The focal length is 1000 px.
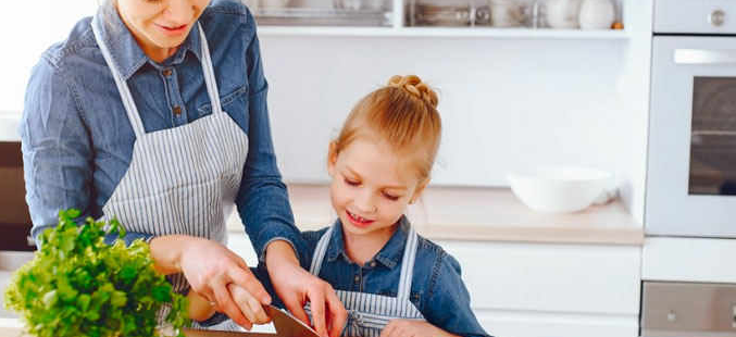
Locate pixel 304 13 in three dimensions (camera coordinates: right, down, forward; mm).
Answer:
(-188, -462, 2984)

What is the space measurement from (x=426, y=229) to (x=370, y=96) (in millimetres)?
1056

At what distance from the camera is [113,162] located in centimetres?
151

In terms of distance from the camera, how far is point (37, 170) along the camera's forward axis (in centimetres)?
140

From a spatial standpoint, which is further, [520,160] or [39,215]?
[520,160]

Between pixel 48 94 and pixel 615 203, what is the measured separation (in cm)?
198

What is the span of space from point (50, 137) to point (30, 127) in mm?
33

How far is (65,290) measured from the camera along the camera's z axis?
3.32ft

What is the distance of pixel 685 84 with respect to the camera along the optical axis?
265 cm

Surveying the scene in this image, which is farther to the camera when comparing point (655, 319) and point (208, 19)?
point (655, 319)

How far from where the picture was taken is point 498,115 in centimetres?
324

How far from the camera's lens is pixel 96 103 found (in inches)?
57.6

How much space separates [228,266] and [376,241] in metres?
0.43

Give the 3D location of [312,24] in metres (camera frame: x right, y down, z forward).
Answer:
(-0.17, -0.44, 3.04)

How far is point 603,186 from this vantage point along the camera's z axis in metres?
2.86

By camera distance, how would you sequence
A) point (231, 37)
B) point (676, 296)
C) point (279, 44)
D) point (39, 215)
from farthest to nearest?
point (279, 44) → point (676, 296) → point (231, 37) → point (39, 215)

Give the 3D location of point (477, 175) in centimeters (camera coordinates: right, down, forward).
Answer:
(36, 2, 328)

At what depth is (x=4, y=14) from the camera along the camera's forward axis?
110 inches

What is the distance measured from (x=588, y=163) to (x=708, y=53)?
0.70m

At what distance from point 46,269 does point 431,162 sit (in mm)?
755

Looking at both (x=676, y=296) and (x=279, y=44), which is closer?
(x=676, y=296)

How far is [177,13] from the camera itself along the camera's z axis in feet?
4.53

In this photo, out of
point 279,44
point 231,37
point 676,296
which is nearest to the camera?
point 231,37
